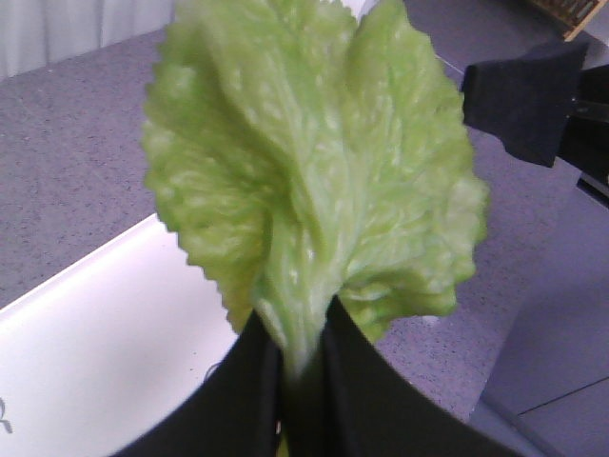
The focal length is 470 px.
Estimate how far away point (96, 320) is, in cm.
41.8
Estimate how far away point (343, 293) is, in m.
0.12
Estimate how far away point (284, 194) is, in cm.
10.3
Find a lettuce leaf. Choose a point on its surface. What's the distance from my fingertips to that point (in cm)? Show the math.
Where the fingertips would meet: at (294, 325), depth ≈ 12.0 cm
Lettuce leaf: at (305, 142), depth ≈ 9.7 cm
Ahead = object depth - fingertip depth = 9.7 - 12.0 = -2.3 cm
Right of the fingertips ≈ 0.2 cm
Down from the fingertips ≈ -4.4 cm
Total distance = sqrt(ahead^2 + right^2 + down^2) = sqrt((-2.3)^2 + 0.2^2 + (-4.4)^2) = 5.0 cm
